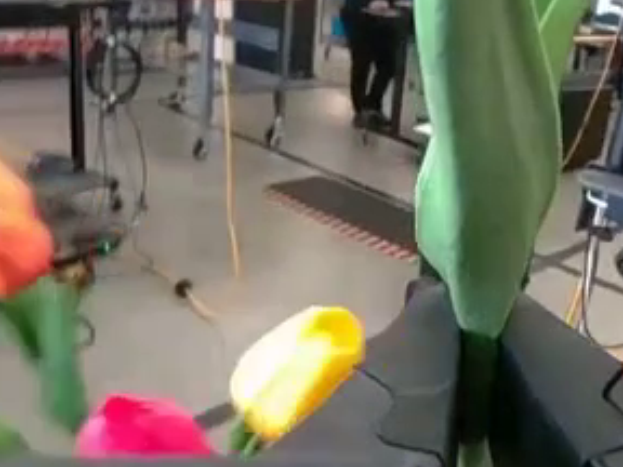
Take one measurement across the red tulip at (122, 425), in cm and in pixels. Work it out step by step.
Real span ≈ 3.1 cm
Opposite edges: (82, 426), (195, 424)
Span in the image = √((195 − 82)² + (426 − 424)²) = 113 px
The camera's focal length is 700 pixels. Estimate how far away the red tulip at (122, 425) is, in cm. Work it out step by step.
Distance = focal length × real span / span in the image = 700 × 3.1 / 113 = 19.2 cm
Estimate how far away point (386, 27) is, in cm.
450.8
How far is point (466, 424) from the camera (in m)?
0.09
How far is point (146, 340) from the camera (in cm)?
228.6
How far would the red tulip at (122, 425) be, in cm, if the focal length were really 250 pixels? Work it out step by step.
Distance = focal length × real span / span in the image = 250 × 3.1 / 113 = 6.9 cm
